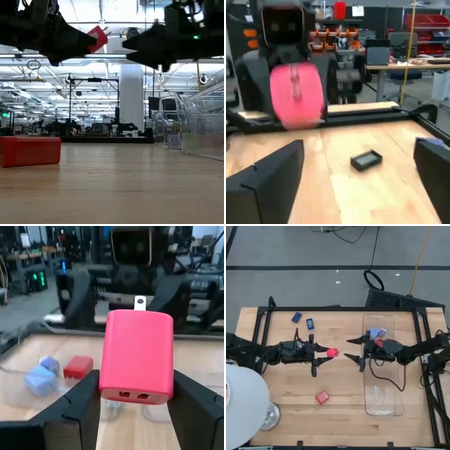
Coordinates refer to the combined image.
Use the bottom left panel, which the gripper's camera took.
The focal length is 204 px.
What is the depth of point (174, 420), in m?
0.090
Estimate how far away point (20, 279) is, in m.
4.567
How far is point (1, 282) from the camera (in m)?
4.361
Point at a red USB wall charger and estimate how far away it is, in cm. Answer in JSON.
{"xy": [137, 357], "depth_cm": 9.1}
